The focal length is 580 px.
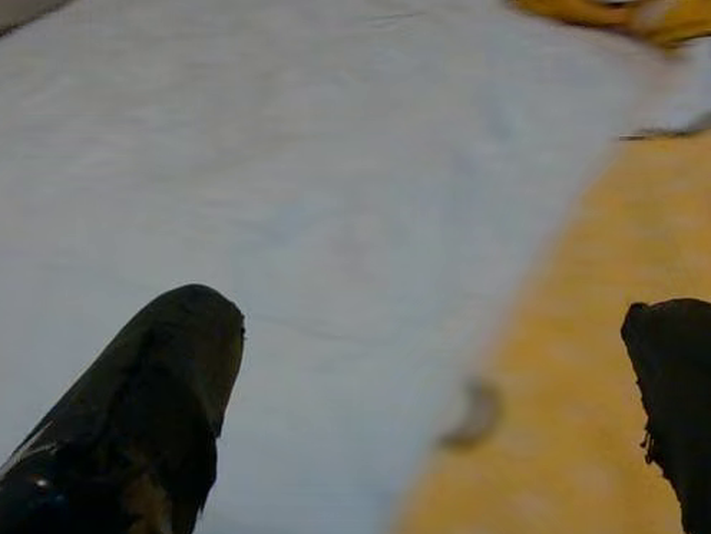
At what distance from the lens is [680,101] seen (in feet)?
1.154

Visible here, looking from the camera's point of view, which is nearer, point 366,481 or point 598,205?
point 366,481

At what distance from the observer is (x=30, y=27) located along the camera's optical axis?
3.056 ft

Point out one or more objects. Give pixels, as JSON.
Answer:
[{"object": "blanket", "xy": [604, 396]}]

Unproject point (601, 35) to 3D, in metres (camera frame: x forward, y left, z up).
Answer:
(0.510, -0.224, 0.210)

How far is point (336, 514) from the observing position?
0.813 ft

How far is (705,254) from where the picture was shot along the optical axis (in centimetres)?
26.1

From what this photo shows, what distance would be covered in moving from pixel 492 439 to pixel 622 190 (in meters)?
0.164

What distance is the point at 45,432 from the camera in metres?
0.065

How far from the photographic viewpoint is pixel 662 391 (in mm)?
89

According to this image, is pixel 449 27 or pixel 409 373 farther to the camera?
pixel 449 27

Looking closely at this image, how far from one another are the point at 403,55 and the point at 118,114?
0.288 metres

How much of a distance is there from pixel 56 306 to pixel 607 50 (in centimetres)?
47.0

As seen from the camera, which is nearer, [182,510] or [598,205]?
[182,510]

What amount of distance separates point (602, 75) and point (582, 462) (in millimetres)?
350

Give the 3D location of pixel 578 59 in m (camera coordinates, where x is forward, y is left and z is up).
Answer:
(0.485, -0.192, 0.178)

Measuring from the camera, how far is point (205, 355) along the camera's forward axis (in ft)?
0.288

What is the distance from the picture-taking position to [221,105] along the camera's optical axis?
0.557 m
